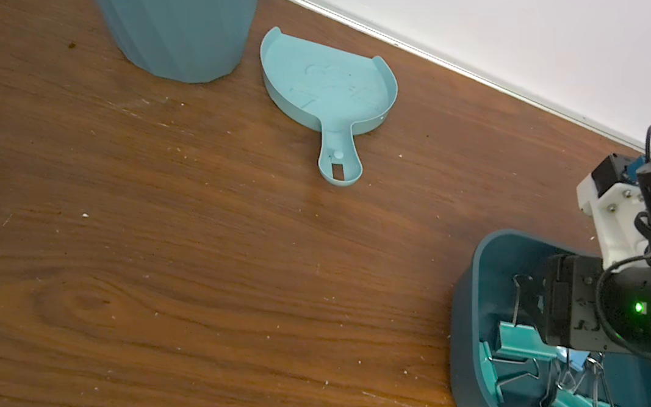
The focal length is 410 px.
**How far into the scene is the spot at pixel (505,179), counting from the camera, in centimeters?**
47.0 centimeters

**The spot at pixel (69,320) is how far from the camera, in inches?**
12.2 inches

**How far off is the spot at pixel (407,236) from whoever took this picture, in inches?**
15.6 inches

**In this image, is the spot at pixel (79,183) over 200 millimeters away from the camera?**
Yes

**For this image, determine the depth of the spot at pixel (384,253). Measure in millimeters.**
381 millimeters

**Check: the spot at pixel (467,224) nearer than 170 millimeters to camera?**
No

